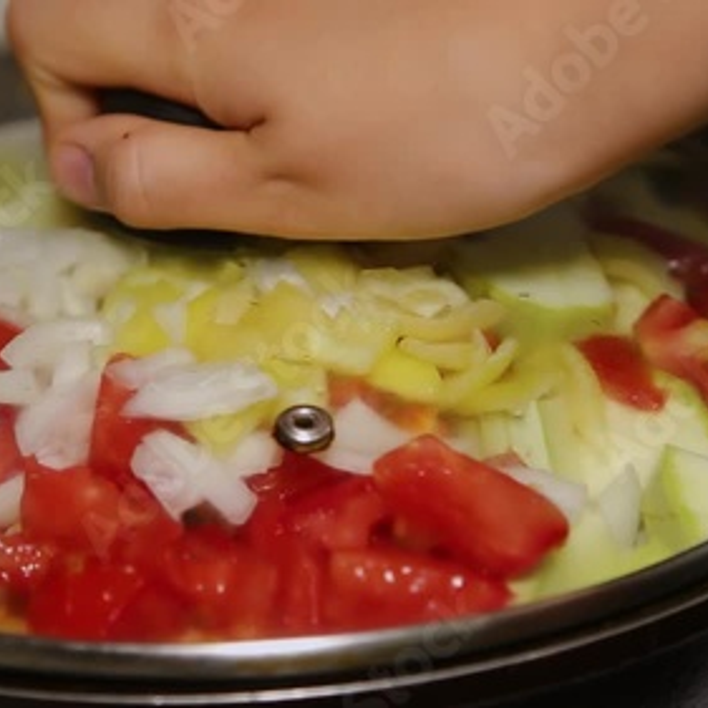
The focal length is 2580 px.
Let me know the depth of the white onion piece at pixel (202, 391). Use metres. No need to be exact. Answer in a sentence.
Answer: From the viewpoint of this photo, the white onion piece at pixel (202, 391) is 0.56 metres away.
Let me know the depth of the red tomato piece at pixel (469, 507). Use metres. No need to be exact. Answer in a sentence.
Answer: From the viewpoint of this photo, the red tomato piece at pixel (469, 507) is 0.53 metres away.
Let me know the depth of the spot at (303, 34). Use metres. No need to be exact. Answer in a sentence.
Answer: From the viewpoint of this photo, the spot at (303, 34) is 0.57 metres away.
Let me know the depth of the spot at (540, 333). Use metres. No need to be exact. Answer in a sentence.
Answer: From the viewpoint of this photo, the spot at (540, 333) is 0.59 metres away.
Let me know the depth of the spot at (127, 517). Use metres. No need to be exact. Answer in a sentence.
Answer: From the viewpoint of this photo, the spot at (127, 517) is 0.54 metres away.
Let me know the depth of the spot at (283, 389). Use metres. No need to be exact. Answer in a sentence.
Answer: From the viewpoint of this photo, the spot at (283, 389) is 0.57 metres away.
